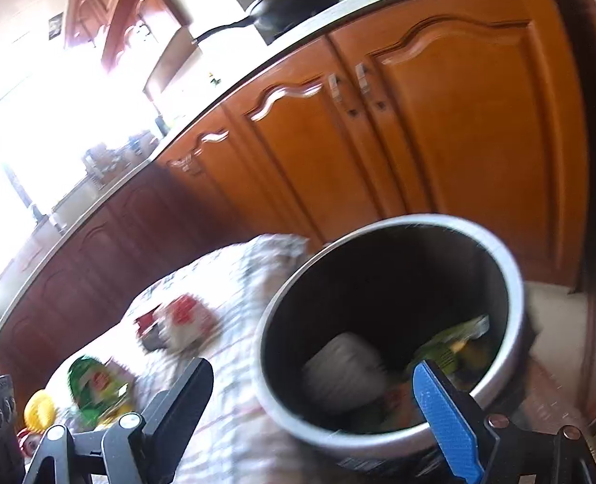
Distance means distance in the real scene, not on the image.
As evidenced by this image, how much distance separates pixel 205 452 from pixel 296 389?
95 mm

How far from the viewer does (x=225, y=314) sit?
31.5 centimetres

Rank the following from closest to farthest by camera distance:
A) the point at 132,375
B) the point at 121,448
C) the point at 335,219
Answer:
the point at 121,448 < the point at 132,375 < the point at 335,219

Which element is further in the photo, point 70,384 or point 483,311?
point 70,384

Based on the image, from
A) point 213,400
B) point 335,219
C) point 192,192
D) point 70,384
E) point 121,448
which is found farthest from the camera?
point 192,192

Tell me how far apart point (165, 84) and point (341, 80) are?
1915 millimetres

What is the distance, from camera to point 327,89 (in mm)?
615

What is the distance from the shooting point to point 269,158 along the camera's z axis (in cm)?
92.6

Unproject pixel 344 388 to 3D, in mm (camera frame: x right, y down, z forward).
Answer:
(39, 120, 218)

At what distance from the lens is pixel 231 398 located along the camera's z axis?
0.689ft

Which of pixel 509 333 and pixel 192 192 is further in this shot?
pixel 192 192

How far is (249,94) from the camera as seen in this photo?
765 millimetres

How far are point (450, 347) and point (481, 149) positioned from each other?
45.1 cm

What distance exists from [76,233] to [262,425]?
1643mm

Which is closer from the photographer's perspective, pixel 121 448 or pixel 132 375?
pixel 121 448

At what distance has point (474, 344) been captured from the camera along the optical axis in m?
0.212

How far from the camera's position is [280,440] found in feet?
0.551

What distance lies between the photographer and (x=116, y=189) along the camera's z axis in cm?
141.7

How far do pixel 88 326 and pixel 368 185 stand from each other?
5.269 feet

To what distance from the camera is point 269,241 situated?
438mm

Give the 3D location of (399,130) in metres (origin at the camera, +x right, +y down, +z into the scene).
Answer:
(0.218, -0.252, 0.583)

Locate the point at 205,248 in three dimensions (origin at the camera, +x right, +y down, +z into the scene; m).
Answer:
(-0.579, 0.031, 1.761)

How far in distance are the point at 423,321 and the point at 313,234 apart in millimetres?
805
